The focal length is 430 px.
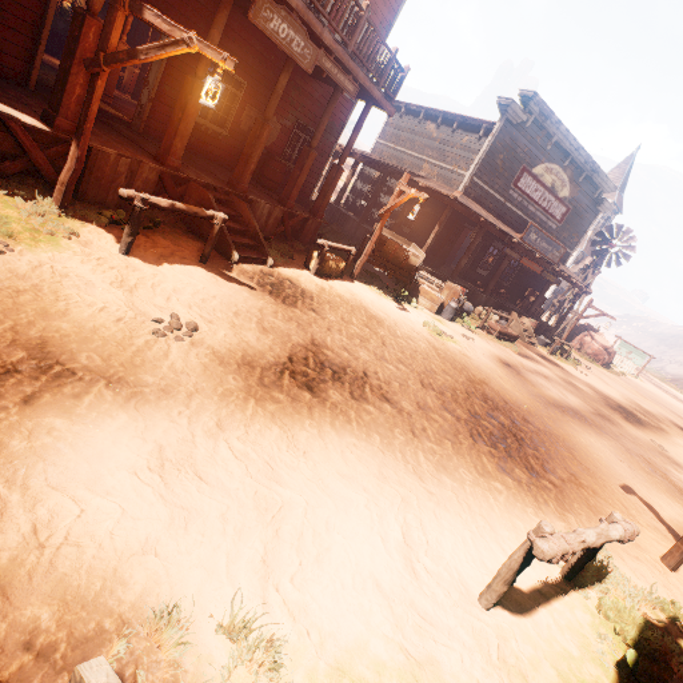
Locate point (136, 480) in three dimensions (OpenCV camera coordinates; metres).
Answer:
(-1.40, 0.96, 3.07)

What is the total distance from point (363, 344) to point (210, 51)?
5.04 meters

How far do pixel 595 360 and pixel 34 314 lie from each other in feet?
103

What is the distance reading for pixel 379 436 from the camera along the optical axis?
524 centimetres

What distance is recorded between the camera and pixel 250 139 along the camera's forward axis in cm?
983

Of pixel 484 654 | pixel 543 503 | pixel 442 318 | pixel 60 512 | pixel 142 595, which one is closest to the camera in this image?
pixel 142 595

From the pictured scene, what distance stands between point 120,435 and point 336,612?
2040 millimetres

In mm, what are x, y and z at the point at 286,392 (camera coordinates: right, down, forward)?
(-641, 605, 5138)

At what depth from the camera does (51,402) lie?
3.37 meters

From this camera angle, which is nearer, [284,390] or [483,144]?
[284,390]

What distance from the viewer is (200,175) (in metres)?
9.42

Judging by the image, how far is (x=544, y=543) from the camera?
10.2ft

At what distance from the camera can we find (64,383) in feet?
11.8

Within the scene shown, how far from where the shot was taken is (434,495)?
4697 millimetres

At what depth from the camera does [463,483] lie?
17.2ft

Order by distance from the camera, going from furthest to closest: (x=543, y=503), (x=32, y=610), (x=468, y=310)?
(x=468, y=310) > (x=543, y=503) > (x=32, y=610)

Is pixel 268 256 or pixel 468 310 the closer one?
pixel 268 256

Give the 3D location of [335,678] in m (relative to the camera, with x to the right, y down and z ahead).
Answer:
(-0.03, 1.94, 2.51)

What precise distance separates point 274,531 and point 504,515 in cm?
311

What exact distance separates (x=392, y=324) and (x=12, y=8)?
918cm

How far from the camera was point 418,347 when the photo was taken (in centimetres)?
979

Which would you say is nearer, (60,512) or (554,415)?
(60,512)

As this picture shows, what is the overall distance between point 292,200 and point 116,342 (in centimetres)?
858
